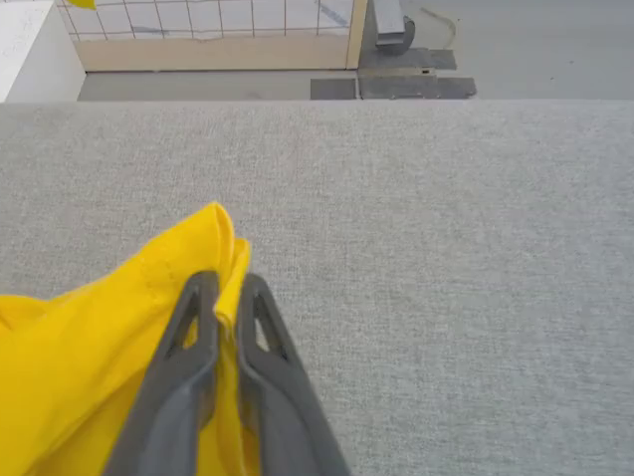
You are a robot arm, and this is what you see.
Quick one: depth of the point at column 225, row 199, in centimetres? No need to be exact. 24 centimetres
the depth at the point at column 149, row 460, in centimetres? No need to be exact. 6 centimetres
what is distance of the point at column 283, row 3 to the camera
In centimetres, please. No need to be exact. 73 centimetres
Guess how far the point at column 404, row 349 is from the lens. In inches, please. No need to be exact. 8 inches
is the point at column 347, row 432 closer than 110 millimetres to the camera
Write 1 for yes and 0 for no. 0
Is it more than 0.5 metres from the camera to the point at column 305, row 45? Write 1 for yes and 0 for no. 1
